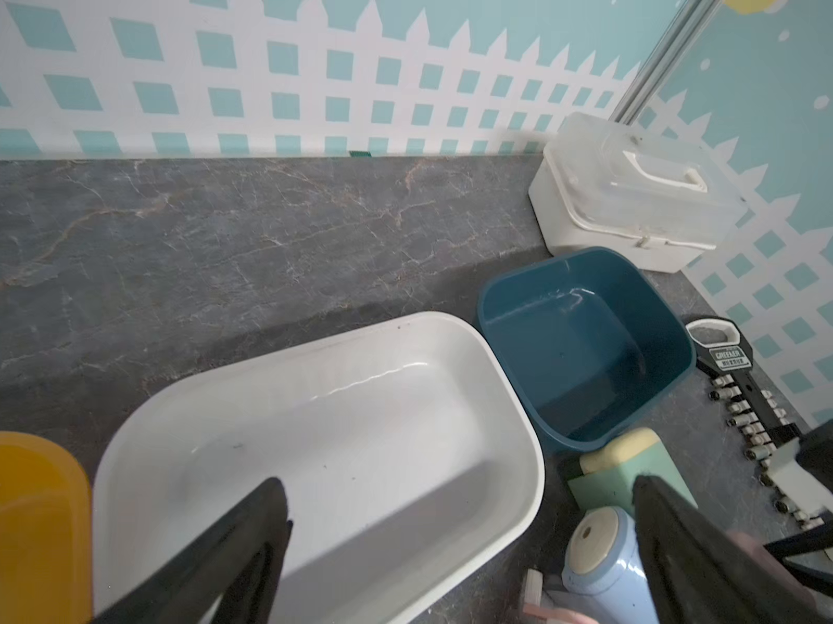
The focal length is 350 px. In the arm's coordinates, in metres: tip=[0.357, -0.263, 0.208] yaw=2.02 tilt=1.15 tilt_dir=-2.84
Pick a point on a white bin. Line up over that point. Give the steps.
White bin: pixel (630, 191)
Going straight down, the gripper lands at: (369, 555)
Error right in the picture: about 0.239 m
Error up in the picture: about 0.328 m
Picture right, in the arm's axes = (cos(yaw), sin(yaw)) = (cos(2.02), sin(2.02)) = (-0.434, 0.901)
Picture up, in the arm's axes = (-sin(yaw), cos(yaw)) = (-0.901, -0.434)
Move = error right * picture right + error up * picture up = 0.239 * (-0.434, 0.901) + 0.328 * (-0.901, -0.434) = (-0.399, 0.073) m
New position = tip + move = (0.357, -0.263) + (-0.399, 0.073) = (-0.042, -0.190) m
Distance to move = sqrt((-0.399)^2 + 0.073^2) = 0.406 m
Lined up before moving (within 0.02 m)? 0.406 >= 0.02, so no
